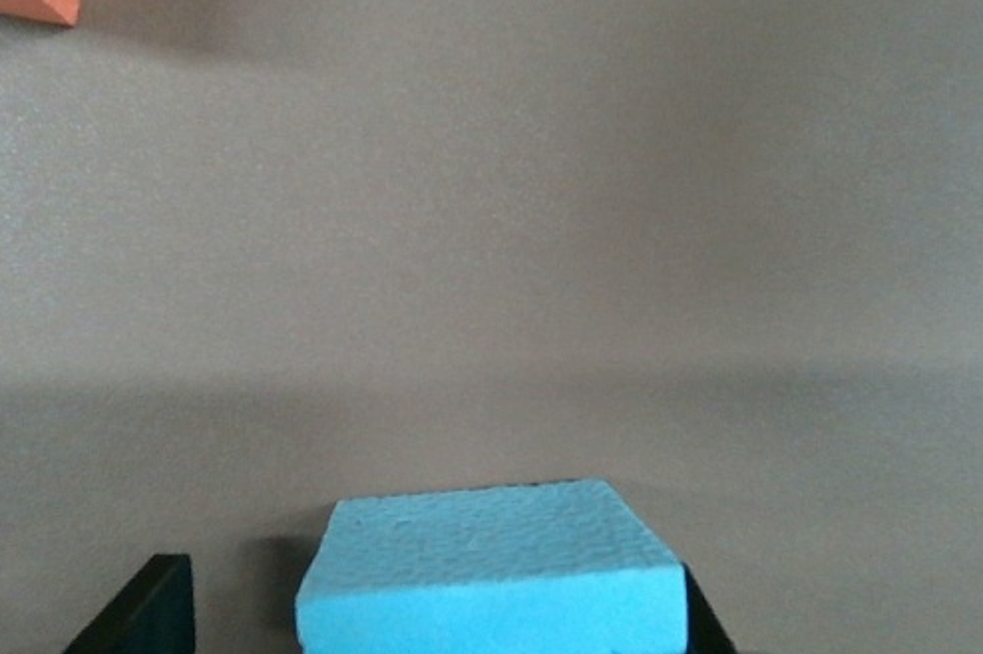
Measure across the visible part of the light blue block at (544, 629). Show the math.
Real size ~ 5.8 cm
Endpoints: (299, 629), (687, 629)
Size in the image = 687 - 299 = 388 px
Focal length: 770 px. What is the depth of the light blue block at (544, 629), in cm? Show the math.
Depth = focal length * real size / size in the image = 770 * 5.8 / 388 = 11.5 cm
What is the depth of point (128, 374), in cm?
16.1
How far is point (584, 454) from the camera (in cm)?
17.3
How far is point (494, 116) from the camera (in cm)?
17.0
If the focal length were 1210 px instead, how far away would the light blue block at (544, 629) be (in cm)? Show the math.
Depth = focal length * real size / size in the image = 1210 * 5.8 / 388 = 18.1 cm
